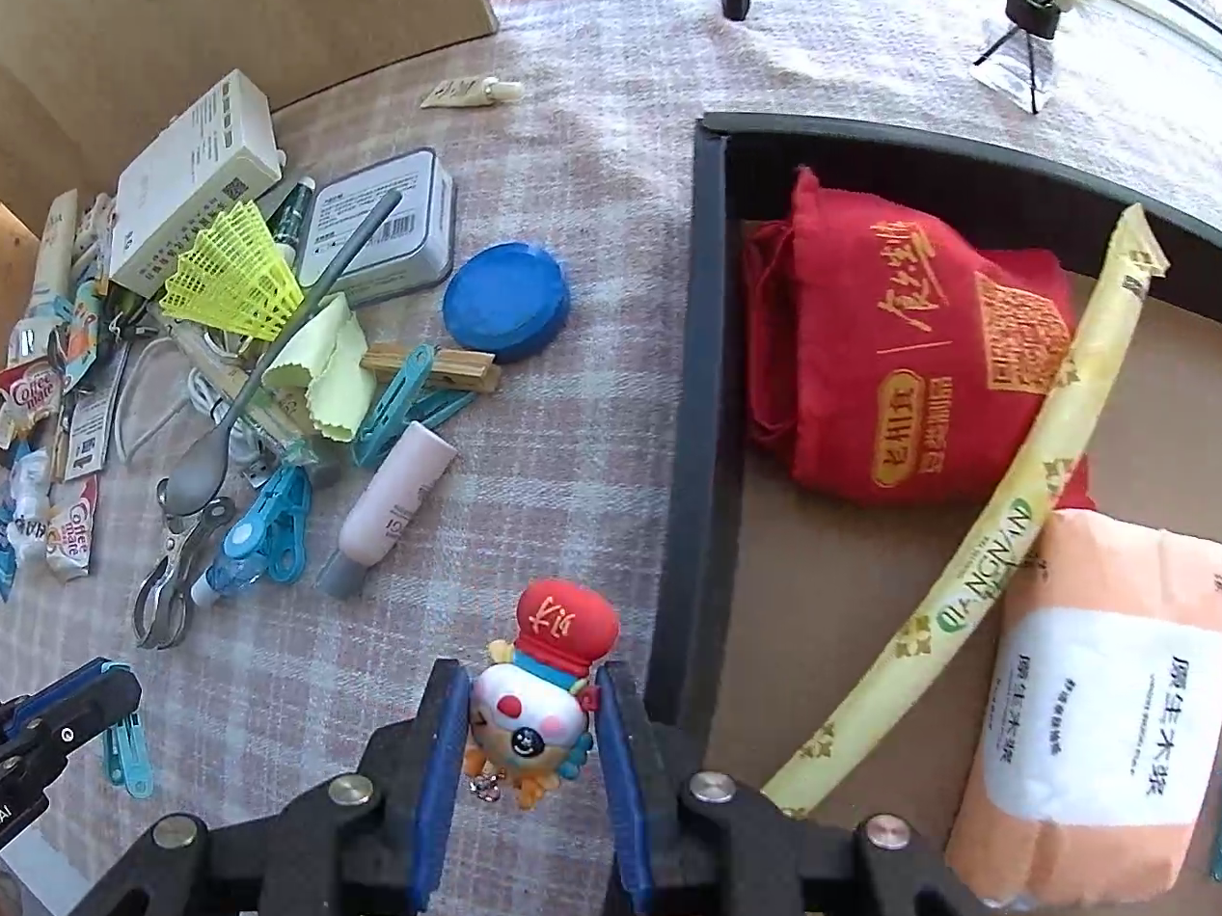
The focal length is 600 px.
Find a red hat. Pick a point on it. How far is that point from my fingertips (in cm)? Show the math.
Where the fingertips would meet: pixel (535, 686), depth ≈ 12.9 cm
Red hat: pixel (566, 622), depth ≈ 12.4 cm
Ahead = object depth - fingertip depth = 12.4 - 12.9 = -0.5 cm
Right of the fingertips ≈ 0.7 cm
Down from the fingertips ≈ -1.5 cm
Straight-line distance = √(ahead² + right² + down²) = √((-0.5)² + 0.7² + (-1.5)²) = 1.7 cm
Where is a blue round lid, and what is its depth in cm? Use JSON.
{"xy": [507, 301], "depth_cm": 21.0}
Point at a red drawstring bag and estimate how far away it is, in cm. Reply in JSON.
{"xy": [904, 361], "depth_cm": 13.3}
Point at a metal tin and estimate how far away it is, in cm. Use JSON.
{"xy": [385, 228], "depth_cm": 22.5}
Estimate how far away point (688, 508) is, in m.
0.143
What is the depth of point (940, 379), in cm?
12.8
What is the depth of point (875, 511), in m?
0.164
